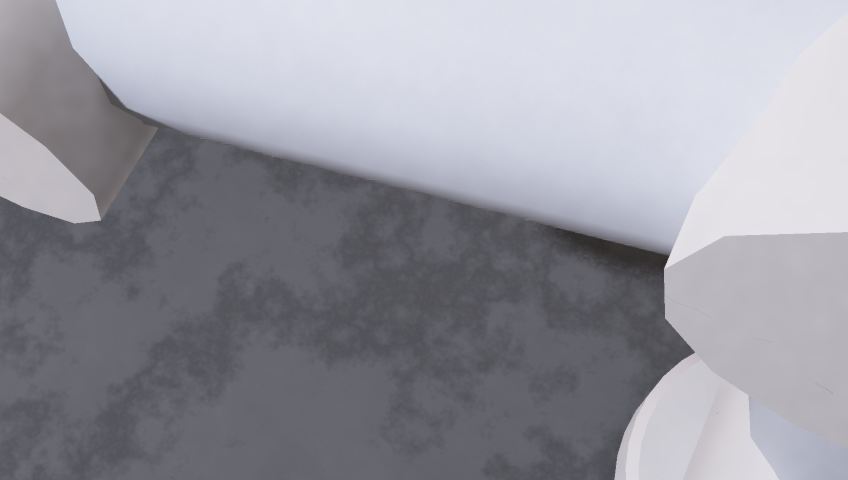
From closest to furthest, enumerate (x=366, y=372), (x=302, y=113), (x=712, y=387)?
(x=302, y=113)
(x=712, y=387)
(x=366, y=372)

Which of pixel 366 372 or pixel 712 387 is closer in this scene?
pixel 712 387

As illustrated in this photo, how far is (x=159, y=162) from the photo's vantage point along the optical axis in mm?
487

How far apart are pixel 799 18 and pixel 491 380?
313 millimetres

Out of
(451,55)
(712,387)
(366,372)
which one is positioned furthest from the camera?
(366,372)

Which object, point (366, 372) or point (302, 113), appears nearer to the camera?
point (302, 113)

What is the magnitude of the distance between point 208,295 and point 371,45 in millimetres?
303

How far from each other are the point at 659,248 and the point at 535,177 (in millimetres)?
26

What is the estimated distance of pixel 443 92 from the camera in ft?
0.576

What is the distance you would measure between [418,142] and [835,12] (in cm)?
6.8

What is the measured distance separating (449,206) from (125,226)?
0.459 ft

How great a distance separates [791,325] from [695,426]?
0.858 ft

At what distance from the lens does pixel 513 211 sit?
0.641 feet

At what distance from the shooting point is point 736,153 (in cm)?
15.5

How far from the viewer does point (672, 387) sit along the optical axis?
413mm

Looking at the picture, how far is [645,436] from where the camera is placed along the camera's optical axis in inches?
16.03

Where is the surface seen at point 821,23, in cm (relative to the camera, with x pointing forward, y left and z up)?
(15.0, -5.4, 2.9)

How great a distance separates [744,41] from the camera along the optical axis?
154 millimetres

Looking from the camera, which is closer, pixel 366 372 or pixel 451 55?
pixel 451 55

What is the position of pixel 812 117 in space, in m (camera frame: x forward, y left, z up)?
(0.142, -0.050, 0.016)

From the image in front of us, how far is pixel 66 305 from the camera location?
0.464 m

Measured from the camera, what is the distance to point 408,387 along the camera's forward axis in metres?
0.450

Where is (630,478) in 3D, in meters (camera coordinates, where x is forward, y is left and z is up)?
(0.404, -0.076, -0.087)
